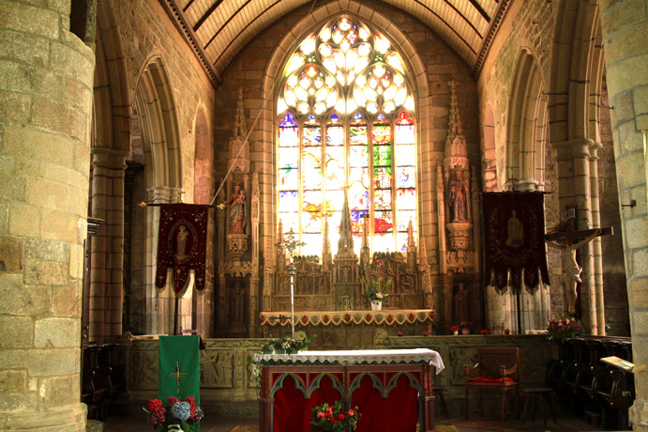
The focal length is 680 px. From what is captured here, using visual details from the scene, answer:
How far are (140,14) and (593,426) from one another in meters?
8.59

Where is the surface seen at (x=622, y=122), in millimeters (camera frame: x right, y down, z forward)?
(2532, -792, 5734)

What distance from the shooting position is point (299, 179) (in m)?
15.5

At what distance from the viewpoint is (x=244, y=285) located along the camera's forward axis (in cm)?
1461

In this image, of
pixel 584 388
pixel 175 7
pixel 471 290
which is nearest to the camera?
pixel 584 388

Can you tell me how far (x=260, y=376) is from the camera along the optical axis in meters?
7.33

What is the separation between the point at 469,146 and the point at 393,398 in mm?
8872

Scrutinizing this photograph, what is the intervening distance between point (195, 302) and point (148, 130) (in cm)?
349

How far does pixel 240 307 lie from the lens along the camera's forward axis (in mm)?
14414

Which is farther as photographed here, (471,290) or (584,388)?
(471,290)

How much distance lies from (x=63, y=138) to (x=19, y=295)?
4.11 ft

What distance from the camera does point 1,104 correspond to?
4941mm

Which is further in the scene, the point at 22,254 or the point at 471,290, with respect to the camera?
the point at 471,290

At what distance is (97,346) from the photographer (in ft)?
28.5

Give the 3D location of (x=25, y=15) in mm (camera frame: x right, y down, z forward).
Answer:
(-2272, -1525, 5145)

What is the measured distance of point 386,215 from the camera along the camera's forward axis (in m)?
15.4

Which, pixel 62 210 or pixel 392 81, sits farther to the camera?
pixel 392 81

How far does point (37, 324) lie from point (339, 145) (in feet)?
37.3

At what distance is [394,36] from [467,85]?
2054 millimetres

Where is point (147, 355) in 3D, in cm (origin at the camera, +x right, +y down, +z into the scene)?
(-248, 196, 951)

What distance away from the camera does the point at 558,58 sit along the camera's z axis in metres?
9.59

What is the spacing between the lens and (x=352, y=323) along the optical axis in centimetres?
1216

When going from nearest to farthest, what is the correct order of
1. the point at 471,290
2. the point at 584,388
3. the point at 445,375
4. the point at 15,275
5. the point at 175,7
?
the point at 15,275 → the point at 584,388 → the point at 445,375 → the point at 175,7 → the point at 471,290
